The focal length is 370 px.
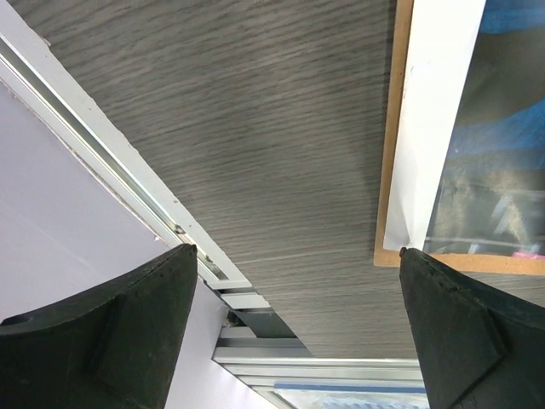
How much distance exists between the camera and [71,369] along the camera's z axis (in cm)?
7.2

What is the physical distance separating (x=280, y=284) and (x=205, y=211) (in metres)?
0.07

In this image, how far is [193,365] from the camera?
0.31 meters

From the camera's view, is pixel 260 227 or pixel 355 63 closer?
pixel 355 63

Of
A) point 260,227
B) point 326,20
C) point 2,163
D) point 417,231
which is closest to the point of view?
point 326,20

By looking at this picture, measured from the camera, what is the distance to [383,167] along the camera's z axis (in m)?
0.13

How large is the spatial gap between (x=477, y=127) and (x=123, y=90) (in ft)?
0.38

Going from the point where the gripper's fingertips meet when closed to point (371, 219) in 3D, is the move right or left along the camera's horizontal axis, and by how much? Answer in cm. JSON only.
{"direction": "right", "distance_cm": 3.1}

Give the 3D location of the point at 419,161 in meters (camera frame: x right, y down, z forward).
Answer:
(0.049, -0.014, 0.119)

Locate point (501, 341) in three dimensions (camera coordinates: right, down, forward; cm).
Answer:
(4.6, 2.7, 6.9)

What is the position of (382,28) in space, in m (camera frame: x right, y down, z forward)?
(0.029, -0.046, 0.094)

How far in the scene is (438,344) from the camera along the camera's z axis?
10.2cm

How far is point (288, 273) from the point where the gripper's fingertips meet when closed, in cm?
4.9

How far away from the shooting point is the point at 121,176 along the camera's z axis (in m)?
0.19

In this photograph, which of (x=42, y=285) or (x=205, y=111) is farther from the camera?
(x=42, y=285)

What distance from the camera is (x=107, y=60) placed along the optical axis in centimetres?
12.0

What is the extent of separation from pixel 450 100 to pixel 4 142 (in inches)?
8.23

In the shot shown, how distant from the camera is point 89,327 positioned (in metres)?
0.08

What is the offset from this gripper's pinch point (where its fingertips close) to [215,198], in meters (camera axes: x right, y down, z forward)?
(-0.035, -0.021, 0.012)

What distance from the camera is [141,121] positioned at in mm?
136

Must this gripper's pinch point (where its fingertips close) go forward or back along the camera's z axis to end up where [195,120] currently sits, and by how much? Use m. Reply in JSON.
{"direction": "back", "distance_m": 0.018}

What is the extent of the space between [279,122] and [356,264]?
87mm

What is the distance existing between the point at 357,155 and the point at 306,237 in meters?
0.05

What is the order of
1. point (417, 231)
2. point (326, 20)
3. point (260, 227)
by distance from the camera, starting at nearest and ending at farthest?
1. point (326, 20)
2. point (417, 231)
3. point (260, 227)

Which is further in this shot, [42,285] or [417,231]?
[42,285]

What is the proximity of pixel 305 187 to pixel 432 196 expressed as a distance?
47mm

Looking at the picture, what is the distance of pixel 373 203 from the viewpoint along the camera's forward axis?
0.14m
